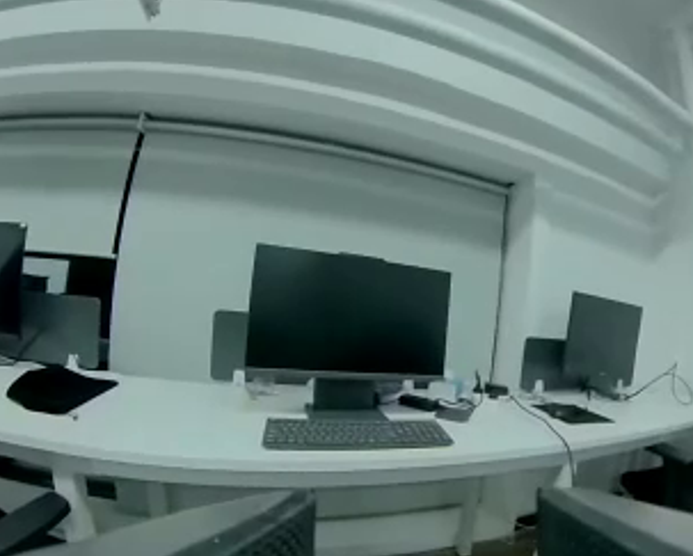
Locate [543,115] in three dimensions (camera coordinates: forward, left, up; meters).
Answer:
(1.401, -0.881, 0.803)

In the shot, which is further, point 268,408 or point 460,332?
point 460,332

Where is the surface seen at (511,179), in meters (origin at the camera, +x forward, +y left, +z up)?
(1.618, -0.817, 0.527)

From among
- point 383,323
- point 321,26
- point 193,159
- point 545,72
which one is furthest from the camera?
point 193,159

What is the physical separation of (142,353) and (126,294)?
0.257 meters

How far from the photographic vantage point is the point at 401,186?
63.80 inches

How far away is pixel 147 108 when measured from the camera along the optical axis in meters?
1.425

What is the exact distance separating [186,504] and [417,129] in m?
1.877

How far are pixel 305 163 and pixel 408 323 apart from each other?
966mm

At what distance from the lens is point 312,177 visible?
1573mm

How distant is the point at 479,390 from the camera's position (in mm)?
1178

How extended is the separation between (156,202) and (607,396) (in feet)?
7.197

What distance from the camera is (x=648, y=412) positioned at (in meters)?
0.947

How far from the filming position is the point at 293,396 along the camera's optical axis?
1.095 metres

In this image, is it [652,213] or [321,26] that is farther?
[652,213]

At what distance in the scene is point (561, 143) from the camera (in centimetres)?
148.0

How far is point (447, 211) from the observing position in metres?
1.641

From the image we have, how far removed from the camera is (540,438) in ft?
2.477

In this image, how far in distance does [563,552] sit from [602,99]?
171.9 centimetres

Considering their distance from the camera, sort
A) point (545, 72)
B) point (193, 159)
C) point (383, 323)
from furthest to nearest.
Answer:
point (193, 159)
point (545, 72)
point (383, 323)

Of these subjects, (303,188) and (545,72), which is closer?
(545,72)

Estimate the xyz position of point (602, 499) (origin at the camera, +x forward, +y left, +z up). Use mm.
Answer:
(59, -61, -55)

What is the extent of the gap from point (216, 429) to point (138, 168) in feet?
4.142
